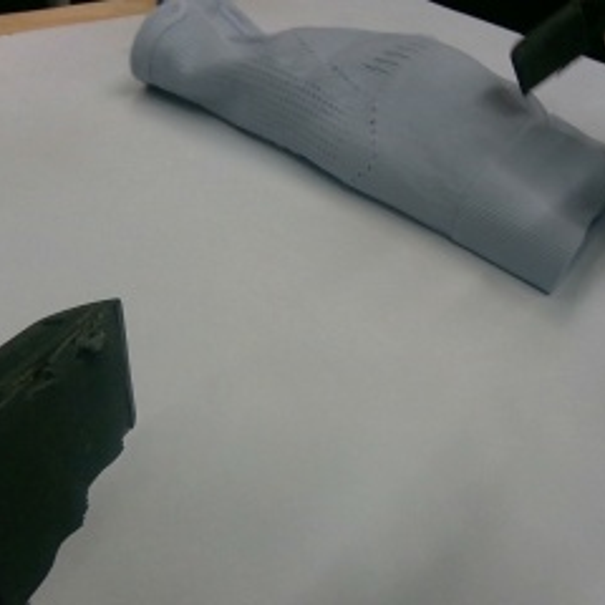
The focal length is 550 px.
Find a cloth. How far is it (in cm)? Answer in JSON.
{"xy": [407, 124], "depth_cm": 26.8}
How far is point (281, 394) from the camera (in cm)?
18.8
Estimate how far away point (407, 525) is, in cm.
16.0
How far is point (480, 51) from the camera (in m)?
0.489
